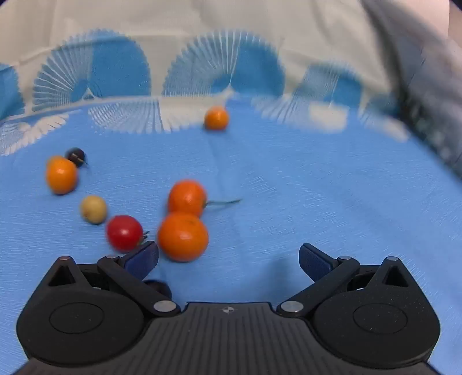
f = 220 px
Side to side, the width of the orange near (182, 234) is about 37 millimeters.
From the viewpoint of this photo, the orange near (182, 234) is 142 millimeters away.
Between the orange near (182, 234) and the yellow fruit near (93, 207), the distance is 90 millimeters.
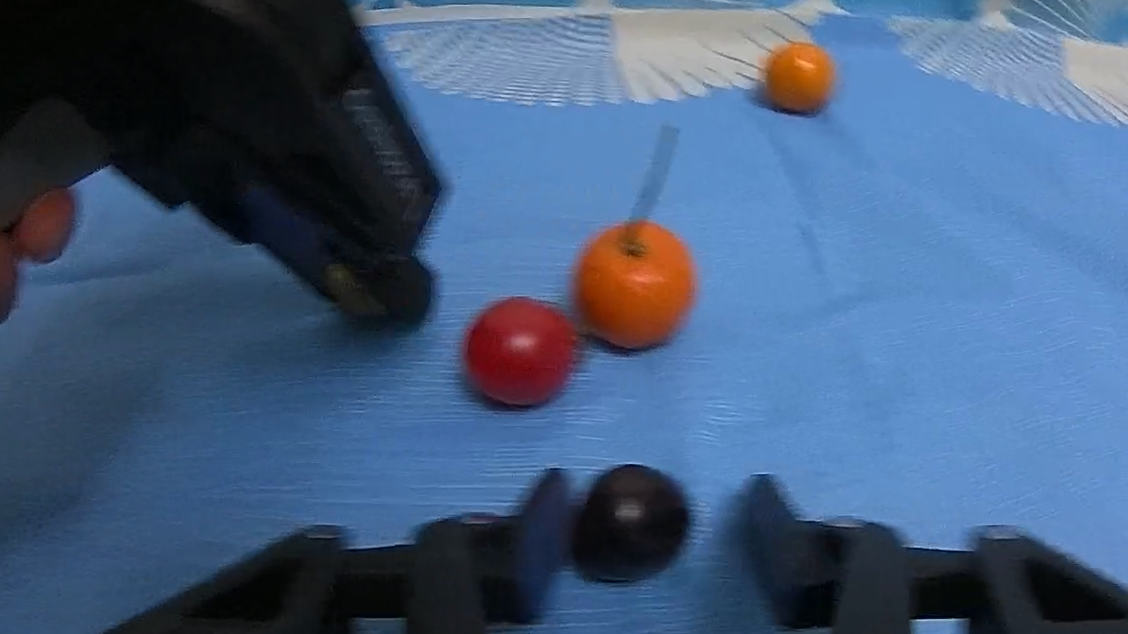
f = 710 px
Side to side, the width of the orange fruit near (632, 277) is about 36 millimeters.
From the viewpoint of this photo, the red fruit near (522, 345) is 187 millimeters away.
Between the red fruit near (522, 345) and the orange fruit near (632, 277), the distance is 39 millimeters.
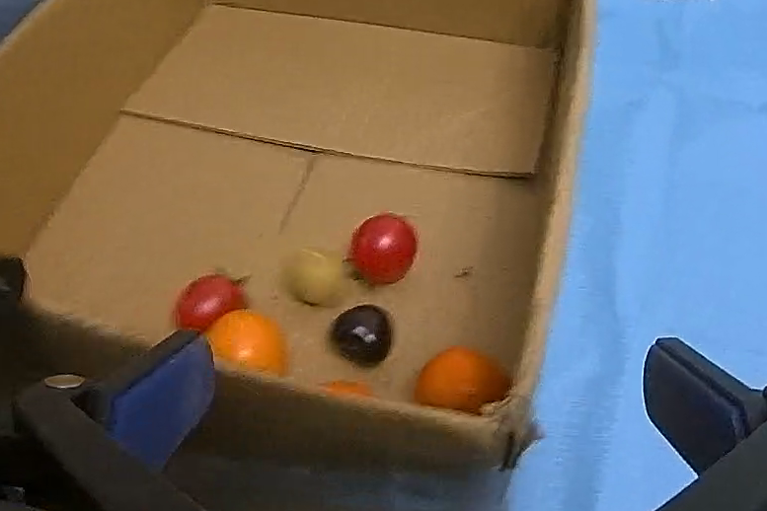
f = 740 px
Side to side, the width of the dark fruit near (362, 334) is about 27 millimeters.
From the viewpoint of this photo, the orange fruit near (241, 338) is 292 millimeters away.
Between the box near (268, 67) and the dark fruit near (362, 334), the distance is 233 millimeters.
